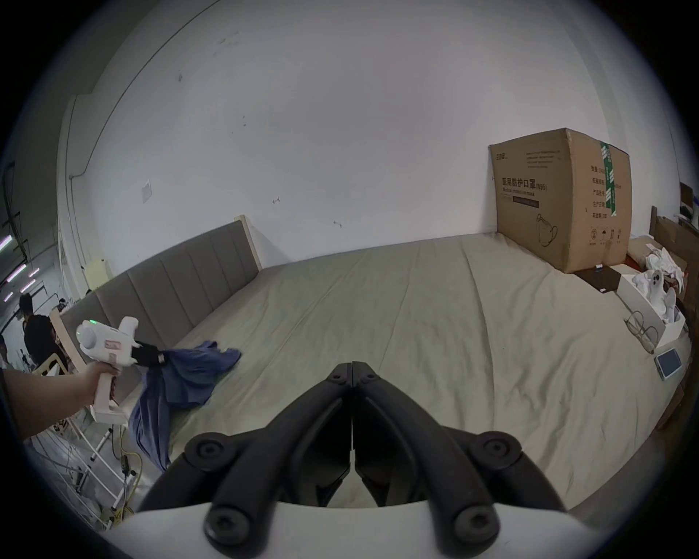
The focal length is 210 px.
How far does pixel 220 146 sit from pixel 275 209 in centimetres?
63.1

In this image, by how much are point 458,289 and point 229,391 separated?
2.193 ft

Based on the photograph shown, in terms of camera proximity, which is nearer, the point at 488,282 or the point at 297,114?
the point at 488,282

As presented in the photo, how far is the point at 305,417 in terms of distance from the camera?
0.064m

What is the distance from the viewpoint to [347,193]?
1.055 m

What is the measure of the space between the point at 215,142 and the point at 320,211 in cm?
92.0

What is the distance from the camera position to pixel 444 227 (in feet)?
3.443

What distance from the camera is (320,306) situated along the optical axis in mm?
661

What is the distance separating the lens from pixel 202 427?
0.290 m

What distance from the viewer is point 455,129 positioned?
0.801m

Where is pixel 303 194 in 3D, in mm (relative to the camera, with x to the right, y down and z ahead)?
(-263, -486, 1090)

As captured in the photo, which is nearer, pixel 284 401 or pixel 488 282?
pixel 284 401

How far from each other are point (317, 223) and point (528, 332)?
1097mm

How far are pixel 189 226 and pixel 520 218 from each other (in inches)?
84.74

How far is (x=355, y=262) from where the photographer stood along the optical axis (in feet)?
3.189

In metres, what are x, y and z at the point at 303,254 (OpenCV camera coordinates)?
(-0.284, -0.155, 1.252)

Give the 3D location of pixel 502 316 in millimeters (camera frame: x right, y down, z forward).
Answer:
(368, 88, 405)

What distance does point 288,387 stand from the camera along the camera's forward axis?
380mm

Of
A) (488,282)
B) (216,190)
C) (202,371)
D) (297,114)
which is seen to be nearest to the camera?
(202,371)

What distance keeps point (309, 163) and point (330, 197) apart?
0.222 meters

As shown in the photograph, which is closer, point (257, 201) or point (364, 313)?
point (364, 313)

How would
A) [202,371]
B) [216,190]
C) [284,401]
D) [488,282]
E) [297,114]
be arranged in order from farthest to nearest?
[216,190]
[297,114]
[488,282]
[202,371]
[284,401]

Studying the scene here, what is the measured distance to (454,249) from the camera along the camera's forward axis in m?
0.850
